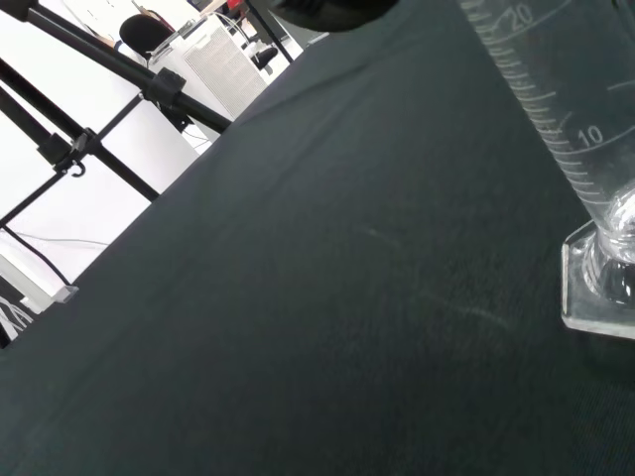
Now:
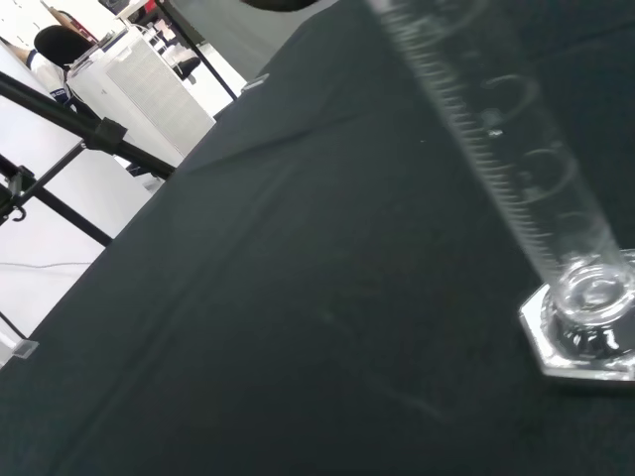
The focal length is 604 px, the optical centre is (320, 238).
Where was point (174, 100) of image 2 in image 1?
[250, 88]
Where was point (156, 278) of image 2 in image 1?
[197, 218]
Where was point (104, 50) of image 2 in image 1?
[184, 37]
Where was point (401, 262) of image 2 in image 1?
[464, 169]
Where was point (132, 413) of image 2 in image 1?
[152, 345]
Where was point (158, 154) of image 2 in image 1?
hidden
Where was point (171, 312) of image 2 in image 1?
[206, 248]
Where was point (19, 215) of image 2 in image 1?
[78, 171]
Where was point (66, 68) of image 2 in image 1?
[148, 56]
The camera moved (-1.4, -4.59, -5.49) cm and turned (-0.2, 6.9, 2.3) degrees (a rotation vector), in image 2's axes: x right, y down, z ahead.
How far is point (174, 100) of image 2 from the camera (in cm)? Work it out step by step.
Same point in image 1: (250, 88)
Lens distortion: small
Without the rotation = (250, 88) rotated by (0.2, -6.9, -2.3) degrees = (169, 87)
Shift in y = 87 - 100 = -13 px
Pixels from centre = 87 - 238 = -151 px
Depth = (focal length × move down - pixels from centre × move ahead) / shift = (604 × (-4.59) - (-151) × (-5.49)) / (-13) = (-2772.36 - 828.99) / (-13) = -3601.35 / (-13) = 277.0 cm
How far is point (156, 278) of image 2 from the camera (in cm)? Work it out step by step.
Same point in image 1: (197, 218)
Lens distortion: small
Without the rotation = (197, 218) rotated by (0.2, -6.9, -2.3) degrees = (118, 222)
Shift in y = 222 - 278 = -56 px
Pixels from centre = 222 - 238 = -16 px
Depth = (focal length × move down - pixels from centre × move ahead) / shift = (604 × (-4.59) - (-16) × (-5.49)) / (-56) = (-2772.36 - 87.84) / (-56) = -2860.2 / (-56) = 51.1 cm
